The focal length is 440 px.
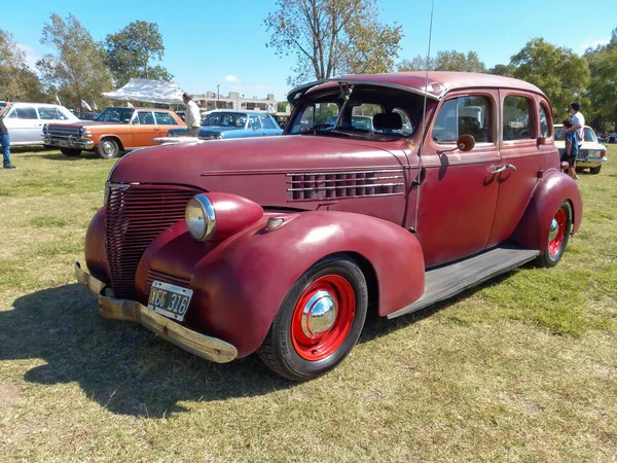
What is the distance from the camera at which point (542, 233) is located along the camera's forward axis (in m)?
4.30

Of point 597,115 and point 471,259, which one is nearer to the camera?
point 471,259

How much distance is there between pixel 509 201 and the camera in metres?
4.11

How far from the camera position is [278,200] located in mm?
2793

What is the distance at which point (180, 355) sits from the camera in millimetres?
2863

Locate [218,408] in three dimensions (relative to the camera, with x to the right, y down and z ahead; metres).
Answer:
(-0.48, 0.94, 2.35)

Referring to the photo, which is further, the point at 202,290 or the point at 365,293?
the point at 365,293

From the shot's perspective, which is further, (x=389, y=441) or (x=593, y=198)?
(x=593, y=198)

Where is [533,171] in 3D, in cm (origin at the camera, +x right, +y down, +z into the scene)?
(221, -59, 434)

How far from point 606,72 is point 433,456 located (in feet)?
172

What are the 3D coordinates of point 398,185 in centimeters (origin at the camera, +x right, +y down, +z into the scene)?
(66, -33, 322)

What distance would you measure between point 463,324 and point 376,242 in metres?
1.20

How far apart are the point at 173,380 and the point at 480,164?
2881mm

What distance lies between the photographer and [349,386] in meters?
2.59

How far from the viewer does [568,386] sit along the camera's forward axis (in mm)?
2637

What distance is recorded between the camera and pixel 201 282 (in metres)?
2.33

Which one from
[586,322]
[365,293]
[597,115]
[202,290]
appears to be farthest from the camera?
[597,115]

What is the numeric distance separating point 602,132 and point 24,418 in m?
64.8

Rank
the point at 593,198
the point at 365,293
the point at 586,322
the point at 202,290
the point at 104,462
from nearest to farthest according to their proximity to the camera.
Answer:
the point at 104,462 < the point at 202,290 < the point at 365,293 < the point at 586,322 < the point at 593,198

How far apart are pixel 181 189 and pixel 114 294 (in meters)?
0.81

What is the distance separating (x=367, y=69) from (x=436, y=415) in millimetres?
20199

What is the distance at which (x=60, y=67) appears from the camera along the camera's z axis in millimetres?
36438

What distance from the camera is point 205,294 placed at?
2309mm
